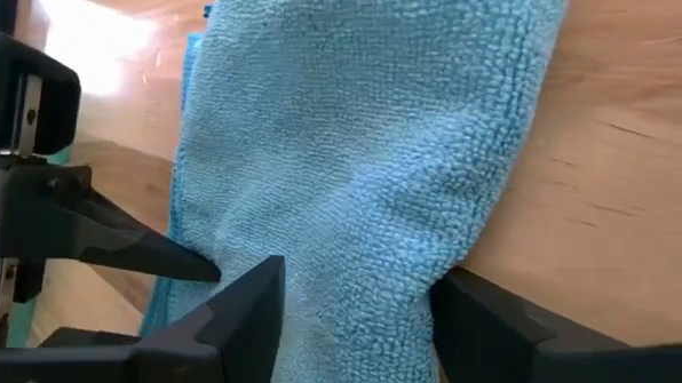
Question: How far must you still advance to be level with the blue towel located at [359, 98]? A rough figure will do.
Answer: about 2 cm

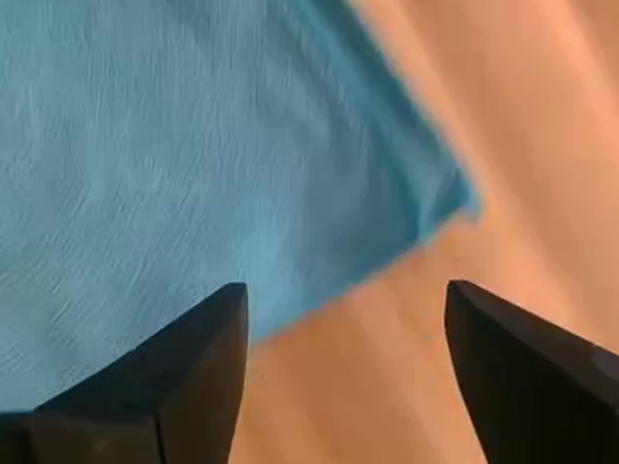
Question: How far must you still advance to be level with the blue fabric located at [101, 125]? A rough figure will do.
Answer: about 5 cm

